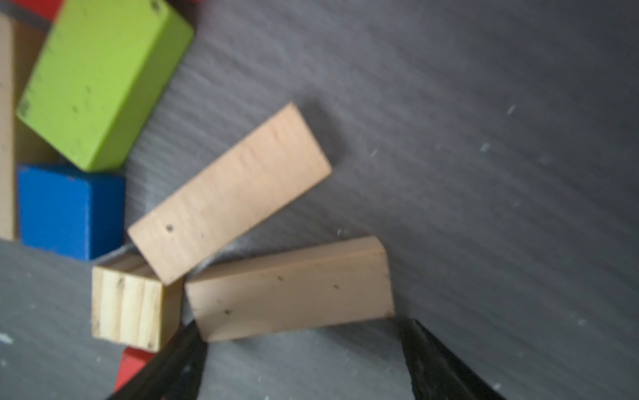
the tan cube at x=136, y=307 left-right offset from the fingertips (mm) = left: 68
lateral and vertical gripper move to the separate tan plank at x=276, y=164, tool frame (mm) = left: 9, then up: 64
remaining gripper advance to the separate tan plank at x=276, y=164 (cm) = 0.9
